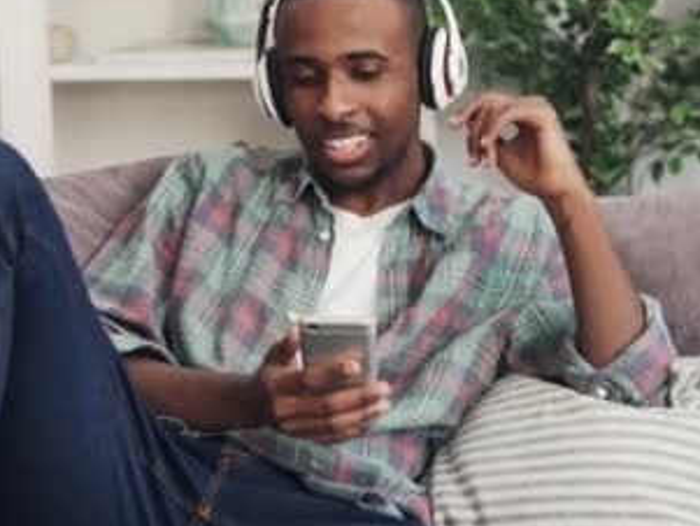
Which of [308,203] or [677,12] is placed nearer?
[308,203]

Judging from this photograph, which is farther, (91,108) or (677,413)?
(91,108)

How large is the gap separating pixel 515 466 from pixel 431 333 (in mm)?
197

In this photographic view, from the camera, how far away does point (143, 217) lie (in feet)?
6.00

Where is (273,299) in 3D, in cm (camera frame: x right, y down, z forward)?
(-7, 3, 178)

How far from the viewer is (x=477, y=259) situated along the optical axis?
1.76 meters

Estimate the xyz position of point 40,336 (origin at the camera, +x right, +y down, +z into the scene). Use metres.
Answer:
(-0.25, 0.06, 1.52)

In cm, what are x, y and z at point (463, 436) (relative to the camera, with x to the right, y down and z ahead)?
(10, 15, 165)

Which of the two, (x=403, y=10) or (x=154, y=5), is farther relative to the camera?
(x=154, y=5)

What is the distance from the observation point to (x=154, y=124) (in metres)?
2.86

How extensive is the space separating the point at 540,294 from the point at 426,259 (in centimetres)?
12

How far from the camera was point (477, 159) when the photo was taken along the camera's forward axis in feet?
5.39

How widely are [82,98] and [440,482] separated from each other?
1374 millimetres

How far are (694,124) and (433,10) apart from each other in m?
1.09

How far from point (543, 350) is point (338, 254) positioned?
0.24 meters

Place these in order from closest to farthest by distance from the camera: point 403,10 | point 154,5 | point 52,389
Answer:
1. point 52,389
2. point 403,10
3. point 154,5

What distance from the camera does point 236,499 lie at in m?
1.61

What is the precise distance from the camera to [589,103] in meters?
2.88

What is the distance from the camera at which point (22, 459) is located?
5.12ft

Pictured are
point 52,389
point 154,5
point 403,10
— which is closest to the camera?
point 52,389

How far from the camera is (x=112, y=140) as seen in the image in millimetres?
2852

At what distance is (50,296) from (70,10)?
139 cm

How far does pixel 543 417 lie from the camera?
5.24 feet
